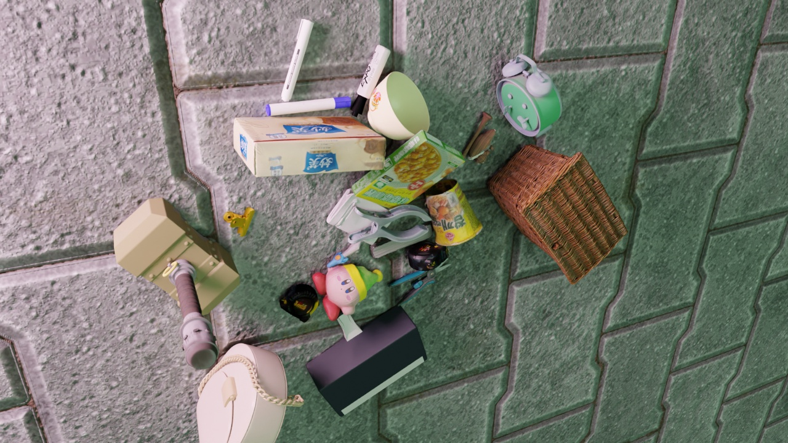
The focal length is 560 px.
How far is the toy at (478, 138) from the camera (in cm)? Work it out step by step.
Edge pixels: (490, 116), (469, 160)
Physical span: about 9.6 cm
Span in pixels = sqrt((490 - 469)^2 + (160 - 116)^2) = 49 px
Depth = focal length * physical span / span in pixels = 560 * 9.6 / 49 = 109.7 cm
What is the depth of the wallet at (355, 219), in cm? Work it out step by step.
Edge pixels: (326, 222), (388, 210)
Physical span: about 11.9 cm
Span in pixels = sqrt((388 - 326)^2 + (222 - 210)^2) = 63 px
Depth = focal length * physical span / span in pixels = 560 * 11.9 / 63 = 105.8 cm
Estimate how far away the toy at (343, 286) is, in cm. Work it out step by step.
Edge pixels: (376, 268), (331, 320)
Physical span: about 13.3 cm
Span in pixels = sqrt((376 - 331)^2 + (320 - 268)^2) = 69 px
Depth = focal length * physical span / span in pixels = 560 * 13.3 / 69 = 107.9 cm
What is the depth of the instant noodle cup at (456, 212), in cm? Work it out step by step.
Edge pixels: (433, 185), (466, 242)
Physical span: about 12.9 cm
Span in pixels = sqrt((466 - 433)^2 + (242 - 185)^2) = 66 px
Depth = focal length * physical span / span in pixels = 560 * 12.9 / 66 = 109.5 cm
